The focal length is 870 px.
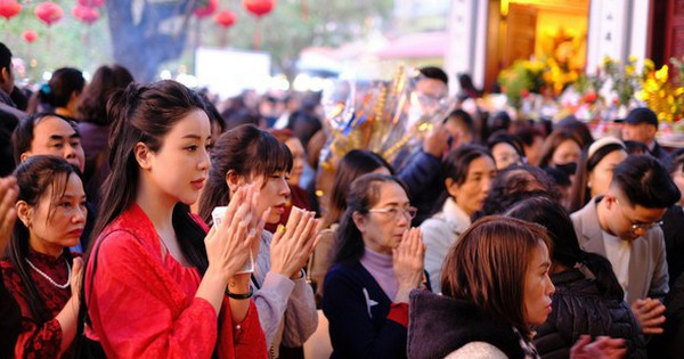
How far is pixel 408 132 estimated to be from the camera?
17.9 feet

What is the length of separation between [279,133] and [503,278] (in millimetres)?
3070

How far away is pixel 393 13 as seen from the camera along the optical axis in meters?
31.5

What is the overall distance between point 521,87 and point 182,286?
7963mm

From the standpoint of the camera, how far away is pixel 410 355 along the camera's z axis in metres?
2.26

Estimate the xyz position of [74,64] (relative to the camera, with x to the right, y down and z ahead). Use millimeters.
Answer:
(-2664, -1147, 8625)

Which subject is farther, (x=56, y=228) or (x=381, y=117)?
(x=381, y=117)

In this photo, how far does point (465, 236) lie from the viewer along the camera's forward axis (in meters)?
2.29

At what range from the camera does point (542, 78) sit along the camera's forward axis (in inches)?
377

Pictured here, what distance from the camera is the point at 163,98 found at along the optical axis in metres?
2.04

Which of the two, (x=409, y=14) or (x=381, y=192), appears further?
(x=409, y=14)

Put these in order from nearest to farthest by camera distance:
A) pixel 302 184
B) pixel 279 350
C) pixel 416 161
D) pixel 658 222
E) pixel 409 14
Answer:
pixel 279 350, pixel 658 222, pixel 416 161, pixel 302 184, pixel 409 14

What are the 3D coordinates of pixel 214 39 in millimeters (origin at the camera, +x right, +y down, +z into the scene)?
(-3866, -4265, 26328)

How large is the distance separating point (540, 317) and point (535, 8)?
11259 millimetres

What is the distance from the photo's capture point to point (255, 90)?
1917 cm

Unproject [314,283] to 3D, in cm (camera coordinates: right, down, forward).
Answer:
(-13, 49, 408)

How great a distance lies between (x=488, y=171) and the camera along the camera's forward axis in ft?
14.2

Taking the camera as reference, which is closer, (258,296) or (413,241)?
(258,296)

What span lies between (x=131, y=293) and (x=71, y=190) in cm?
91

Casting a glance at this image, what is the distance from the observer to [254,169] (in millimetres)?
2854

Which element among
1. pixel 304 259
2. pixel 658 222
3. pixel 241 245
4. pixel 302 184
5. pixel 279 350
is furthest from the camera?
pixel 302 184

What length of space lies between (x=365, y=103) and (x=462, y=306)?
3.21 m

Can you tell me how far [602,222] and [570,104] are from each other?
503cm
